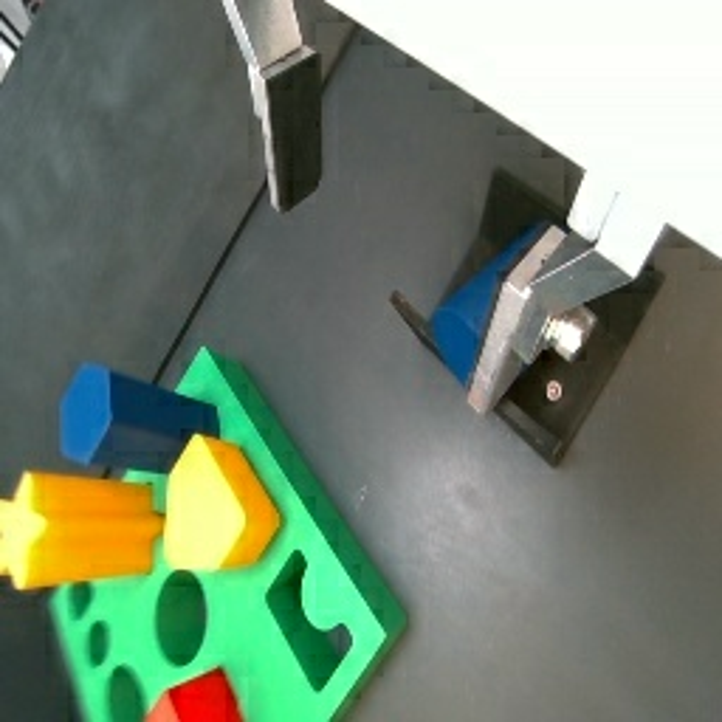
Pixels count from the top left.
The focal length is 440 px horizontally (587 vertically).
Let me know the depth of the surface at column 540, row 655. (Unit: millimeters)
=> 280
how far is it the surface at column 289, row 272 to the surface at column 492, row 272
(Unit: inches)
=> 8.3
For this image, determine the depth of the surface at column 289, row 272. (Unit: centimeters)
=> 41.7
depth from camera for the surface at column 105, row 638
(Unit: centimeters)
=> 38.8
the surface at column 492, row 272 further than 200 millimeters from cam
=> yep
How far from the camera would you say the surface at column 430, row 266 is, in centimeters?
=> 35.9
